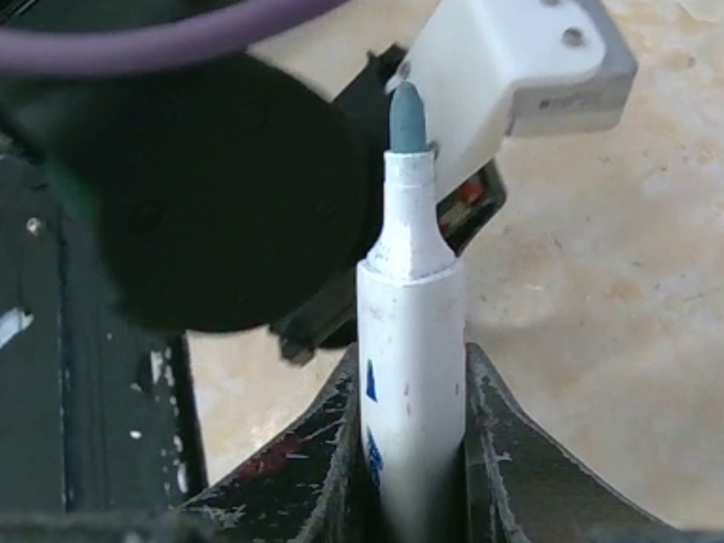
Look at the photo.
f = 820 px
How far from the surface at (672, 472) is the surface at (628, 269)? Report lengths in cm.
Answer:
9.1
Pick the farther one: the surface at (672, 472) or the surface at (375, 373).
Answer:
surface at (672, 472)
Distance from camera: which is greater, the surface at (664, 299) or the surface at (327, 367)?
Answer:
surface at (327, 367)
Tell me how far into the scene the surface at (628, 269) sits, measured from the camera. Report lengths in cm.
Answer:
35.1
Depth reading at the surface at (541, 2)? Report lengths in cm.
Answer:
23.5
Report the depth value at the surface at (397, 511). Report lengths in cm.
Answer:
9.9
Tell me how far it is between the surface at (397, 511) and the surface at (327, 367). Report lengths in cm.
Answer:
29.3
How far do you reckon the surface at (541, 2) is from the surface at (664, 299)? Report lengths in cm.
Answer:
15.7
